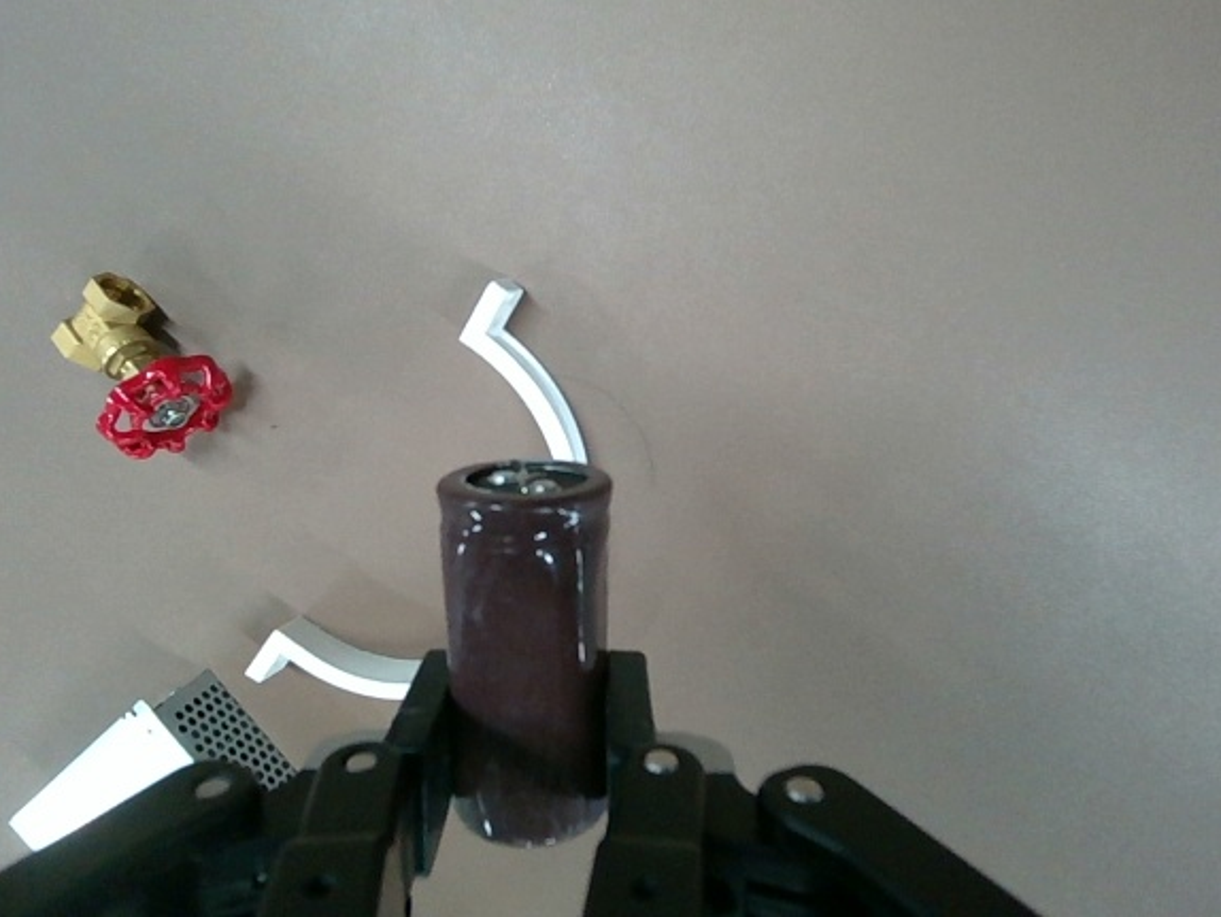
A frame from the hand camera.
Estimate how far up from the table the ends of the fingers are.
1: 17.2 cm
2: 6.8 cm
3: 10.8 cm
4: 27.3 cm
1: 17.2 cm
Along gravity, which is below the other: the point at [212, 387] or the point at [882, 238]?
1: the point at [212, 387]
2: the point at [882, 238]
2: the point at [882, 238]
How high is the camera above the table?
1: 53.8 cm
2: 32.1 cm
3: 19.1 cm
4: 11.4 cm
2: 32.1 cm
